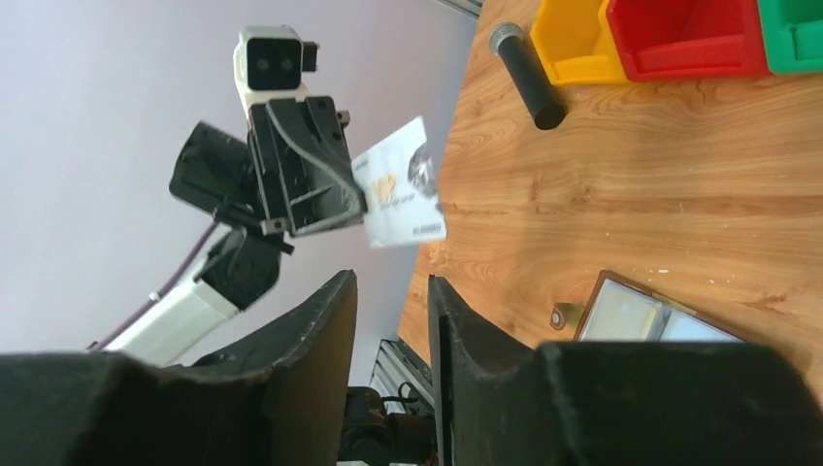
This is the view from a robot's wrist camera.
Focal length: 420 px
Compared with the yellow bin at pixel (573, 39), the jaws are further to the left in the image.
Horizontal move in the image needed to bring the white VIP card to the yellow bin at pixel (573, 39): right.
Judged by distance to the camera, the white VIP card versus the yellow bin at pixel (573, 39) is closer.
The answer for where the white VIP card is vertically in the image relative to the yellow bin at pixel (573, 39) is down.
